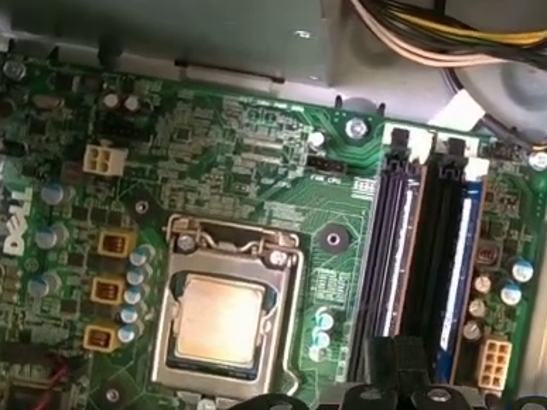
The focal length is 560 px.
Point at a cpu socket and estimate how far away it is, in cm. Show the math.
Position in the image: (233, 276)
Edges: (223, 397), (240, 225)
Span in the image = sqrt((240 - 223)^2 + (397 - 225)^2) = 173 px
Real span: about 6.7 cm
Distance from the camera = focal length * real span / span in the image = 560 * 6.7 / 173 = 21.7 cm
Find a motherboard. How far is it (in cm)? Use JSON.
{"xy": [159, 252], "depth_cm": 21.4}
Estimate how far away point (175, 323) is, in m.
0.21
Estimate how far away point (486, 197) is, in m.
0.22
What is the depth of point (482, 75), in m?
0.23
